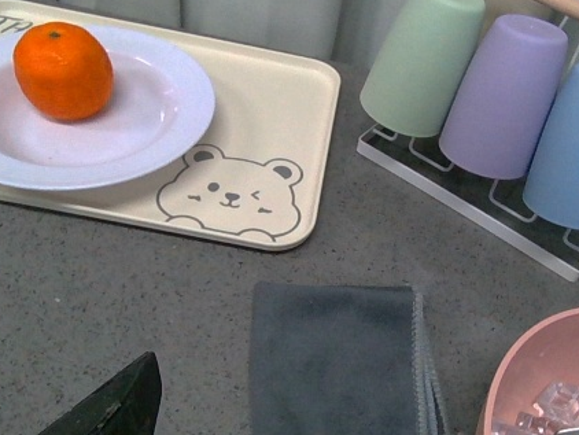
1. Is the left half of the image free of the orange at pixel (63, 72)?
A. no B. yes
A
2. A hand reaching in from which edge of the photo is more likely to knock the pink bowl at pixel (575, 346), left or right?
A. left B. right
B
